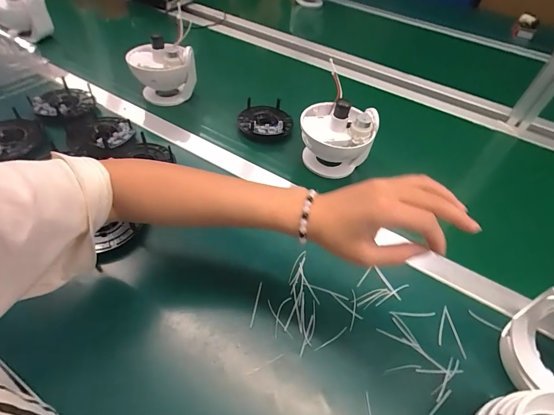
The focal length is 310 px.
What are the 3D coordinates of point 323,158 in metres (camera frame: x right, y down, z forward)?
(0.075, -0.078, 0.503)

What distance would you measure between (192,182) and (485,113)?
77.5 centimetres

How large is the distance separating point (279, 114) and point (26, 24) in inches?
25.92

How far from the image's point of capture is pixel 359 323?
14.20 inches

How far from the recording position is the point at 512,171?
2.500ft

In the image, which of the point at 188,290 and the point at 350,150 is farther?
the point at 350,150

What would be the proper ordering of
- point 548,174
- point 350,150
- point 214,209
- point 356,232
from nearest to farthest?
point 356,232, point 214,209, point 350,150, point 548,174

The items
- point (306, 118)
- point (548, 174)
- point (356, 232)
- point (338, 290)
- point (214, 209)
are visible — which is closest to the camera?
point (356, 232)

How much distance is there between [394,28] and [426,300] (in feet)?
3.794

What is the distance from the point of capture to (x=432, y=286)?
0.399m

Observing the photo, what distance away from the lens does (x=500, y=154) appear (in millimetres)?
756

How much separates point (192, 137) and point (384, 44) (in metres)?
1.040

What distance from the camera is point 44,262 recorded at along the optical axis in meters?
0.262

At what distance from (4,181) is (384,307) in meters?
0.382

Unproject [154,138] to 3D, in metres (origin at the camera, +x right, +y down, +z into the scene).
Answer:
(-0.211, -0.119, 0.542)

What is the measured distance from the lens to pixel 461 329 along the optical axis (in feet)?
1.197

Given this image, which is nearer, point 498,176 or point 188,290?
point 188,290

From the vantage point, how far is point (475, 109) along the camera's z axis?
76.6 centimetres

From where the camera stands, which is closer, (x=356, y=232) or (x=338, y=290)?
(x=356, y=232)

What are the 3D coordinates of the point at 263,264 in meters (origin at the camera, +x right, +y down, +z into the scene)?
(-0.017, 0.074, 0.407)

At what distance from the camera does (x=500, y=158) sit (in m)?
0.761

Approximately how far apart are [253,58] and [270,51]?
0.325 feet

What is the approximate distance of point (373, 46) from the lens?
1253mm
